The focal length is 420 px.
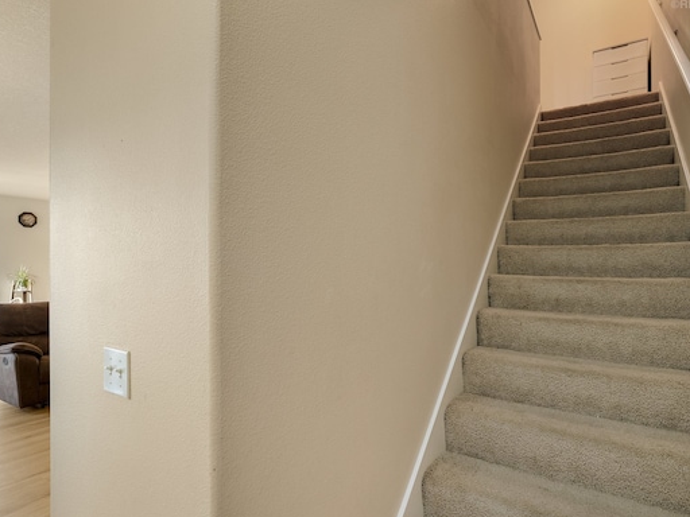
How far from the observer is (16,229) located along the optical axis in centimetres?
731

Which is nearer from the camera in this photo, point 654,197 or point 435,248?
point 435,248

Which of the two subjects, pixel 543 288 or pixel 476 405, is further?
pixel 543 288

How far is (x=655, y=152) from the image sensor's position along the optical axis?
112 inches

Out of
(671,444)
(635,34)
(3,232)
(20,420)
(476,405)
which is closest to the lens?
(671,444)

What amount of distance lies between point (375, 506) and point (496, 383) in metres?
0.82

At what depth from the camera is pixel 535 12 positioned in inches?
227

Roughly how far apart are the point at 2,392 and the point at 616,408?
4.90 metres

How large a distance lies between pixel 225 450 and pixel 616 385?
1.49 meters

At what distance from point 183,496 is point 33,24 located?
2.52 meters

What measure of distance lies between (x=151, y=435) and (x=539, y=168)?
10.5ft

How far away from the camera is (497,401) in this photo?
1.76 m

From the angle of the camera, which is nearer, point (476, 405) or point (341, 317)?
point (341, 317)

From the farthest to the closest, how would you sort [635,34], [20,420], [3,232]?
1. [3,232]
2. [635,34]
3. [20,420]

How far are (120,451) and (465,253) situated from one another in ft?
5.12

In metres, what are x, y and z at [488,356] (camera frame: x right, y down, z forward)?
(0.63, 0.43, 1.85)

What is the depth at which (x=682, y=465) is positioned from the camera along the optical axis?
1.29 metres

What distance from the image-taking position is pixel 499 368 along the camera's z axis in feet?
5.91

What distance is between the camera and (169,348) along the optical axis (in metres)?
0.83

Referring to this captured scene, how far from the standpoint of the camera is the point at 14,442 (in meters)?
3.18

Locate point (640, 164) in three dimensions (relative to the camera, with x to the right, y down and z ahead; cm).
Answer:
(204, -65, 290)

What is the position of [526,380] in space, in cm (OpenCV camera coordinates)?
(76, 51, 175)

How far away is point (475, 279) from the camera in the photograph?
211cm
